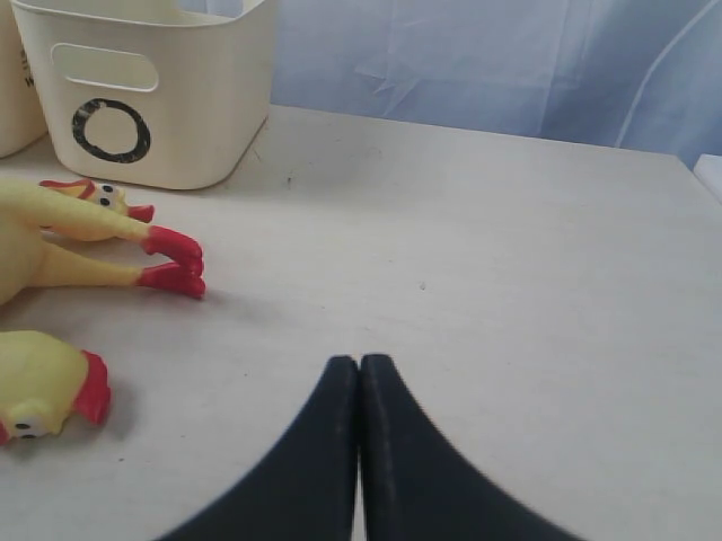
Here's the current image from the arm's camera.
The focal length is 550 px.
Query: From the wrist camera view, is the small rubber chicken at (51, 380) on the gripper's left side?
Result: Yes.
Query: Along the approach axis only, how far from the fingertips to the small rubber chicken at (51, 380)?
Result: About 13.7 centimetres.
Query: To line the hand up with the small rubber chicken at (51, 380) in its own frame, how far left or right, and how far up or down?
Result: 15.0 centimetres left; 8.7 centimetres down.
